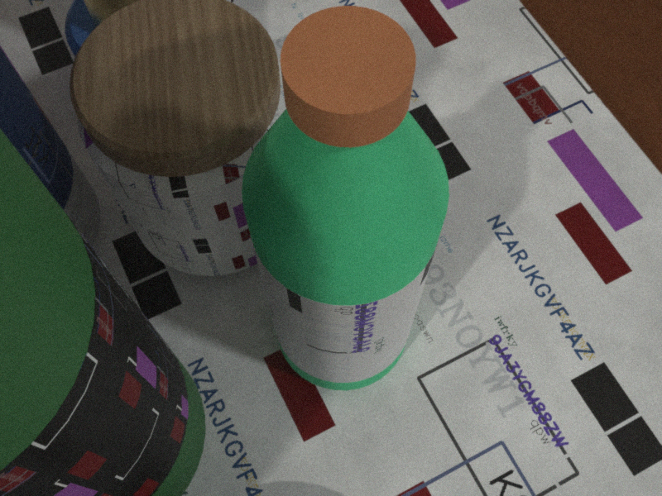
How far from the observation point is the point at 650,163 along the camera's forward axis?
1.189 feet

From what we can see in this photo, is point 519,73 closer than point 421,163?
No

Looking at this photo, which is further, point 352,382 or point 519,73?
point 519,73

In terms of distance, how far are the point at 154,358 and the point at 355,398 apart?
11.7 cm

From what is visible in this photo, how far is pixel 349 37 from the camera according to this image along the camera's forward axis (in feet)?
0.514

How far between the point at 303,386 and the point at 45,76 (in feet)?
0.745

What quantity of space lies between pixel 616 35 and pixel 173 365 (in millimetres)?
1593

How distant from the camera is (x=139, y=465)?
0.743 ft

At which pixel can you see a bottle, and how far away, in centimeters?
(345, 198), 17.6 centimeters

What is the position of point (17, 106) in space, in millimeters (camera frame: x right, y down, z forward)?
(-116, -53, 259)

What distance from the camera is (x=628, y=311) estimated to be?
0.329 metres

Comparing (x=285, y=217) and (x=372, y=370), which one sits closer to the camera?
(x=285, y=217)

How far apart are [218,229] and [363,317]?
0.092m

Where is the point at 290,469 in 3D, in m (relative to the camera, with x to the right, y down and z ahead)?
(-0.017, 0.095, 0.301)

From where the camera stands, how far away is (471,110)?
377 mm

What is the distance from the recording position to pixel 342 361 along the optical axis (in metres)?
0.270

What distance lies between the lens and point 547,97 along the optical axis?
1.247 feet

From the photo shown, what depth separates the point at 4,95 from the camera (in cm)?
24.9
